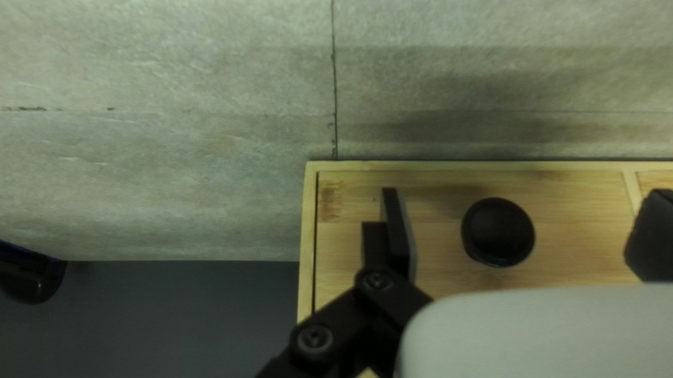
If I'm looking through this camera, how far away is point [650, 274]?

It's about 13.8 centimeters away.

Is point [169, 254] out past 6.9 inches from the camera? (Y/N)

Y

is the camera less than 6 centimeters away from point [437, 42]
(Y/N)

N

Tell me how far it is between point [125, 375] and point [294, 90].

About 43.0 centimeters apart.

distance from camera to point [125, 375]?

45.3 centimeters or so.

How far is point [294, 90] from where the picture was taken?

Around 16.3 centimeters.

